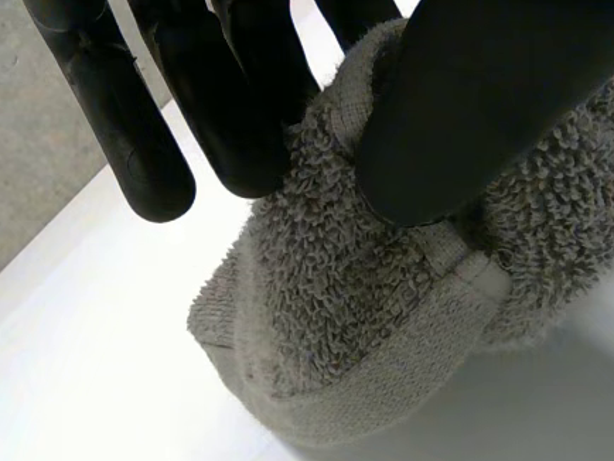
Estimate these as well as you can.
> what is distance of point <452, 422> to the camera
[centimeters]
18.1 centimeters
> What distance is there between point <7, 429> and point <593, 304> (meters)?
0.384 meters
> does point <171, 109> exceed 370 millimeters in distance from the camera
yes
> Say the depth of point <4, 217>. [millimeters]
667 millimeters
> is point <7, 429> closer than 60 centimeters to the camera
yes
